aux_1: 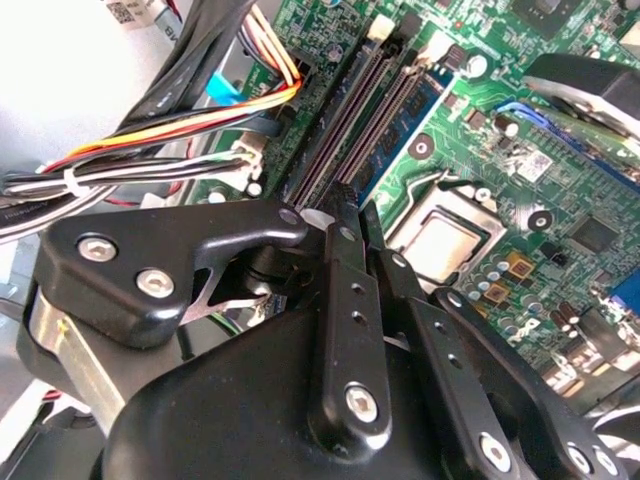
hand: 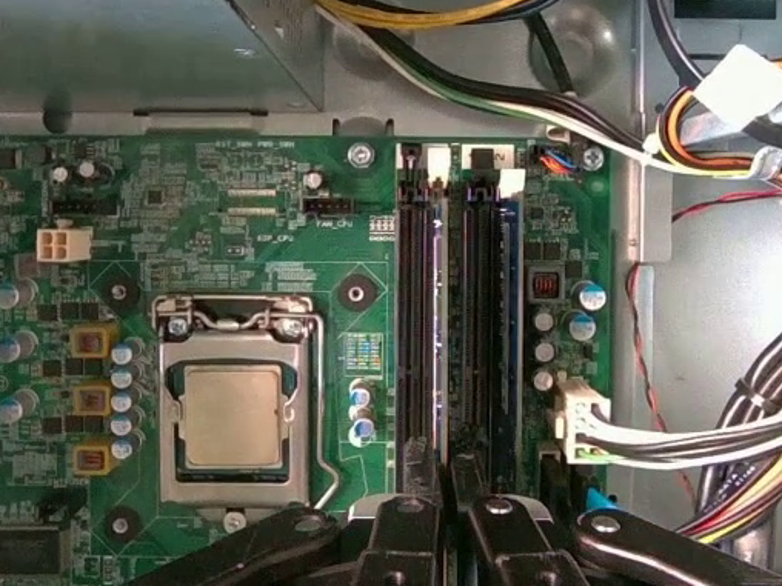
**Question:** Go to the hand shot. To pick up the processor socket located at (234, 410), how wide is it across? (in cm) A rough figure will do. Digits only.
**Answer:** 3

